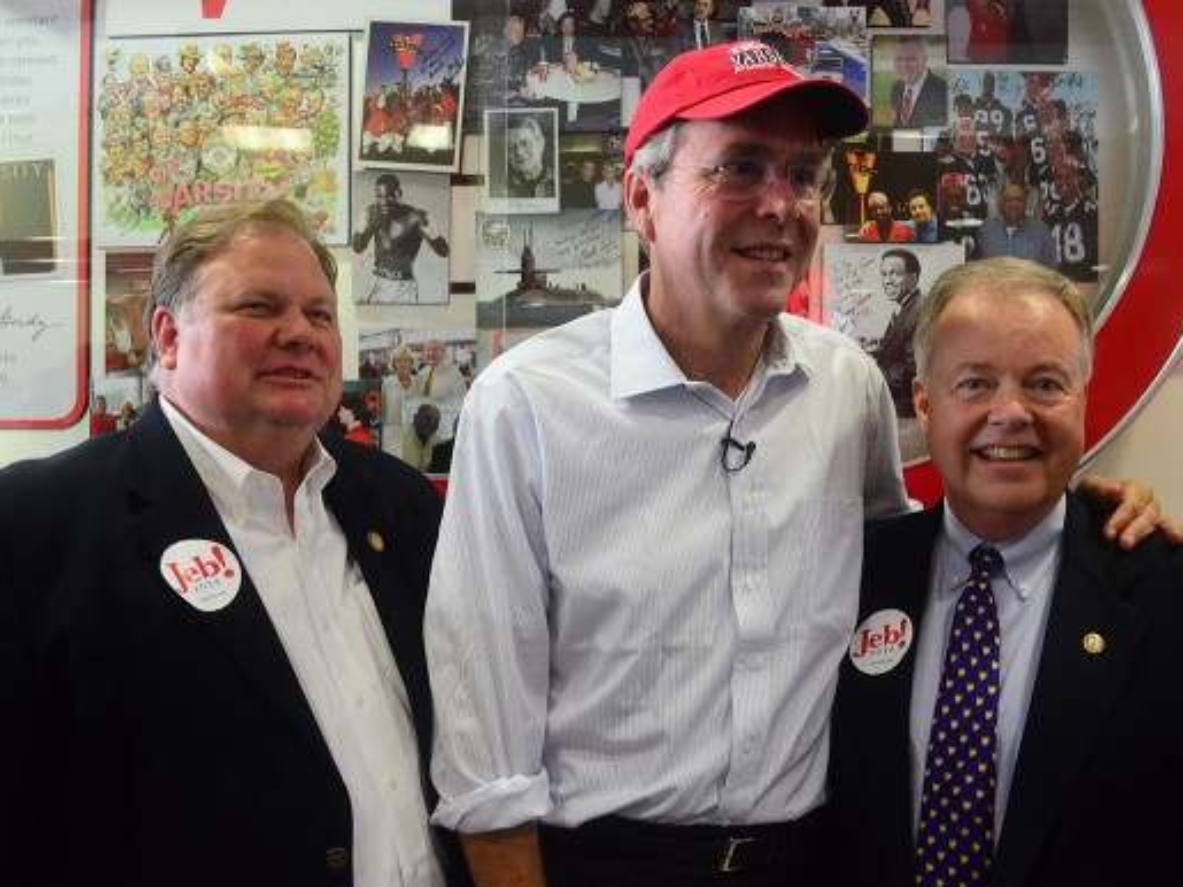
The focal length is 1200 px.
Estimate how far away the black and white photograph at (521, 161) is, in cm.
231.1
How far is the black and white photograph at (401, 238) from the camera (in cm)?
233.6
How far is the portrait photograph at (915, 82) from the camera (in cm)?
230.7
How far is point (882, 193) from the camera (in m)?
2.295
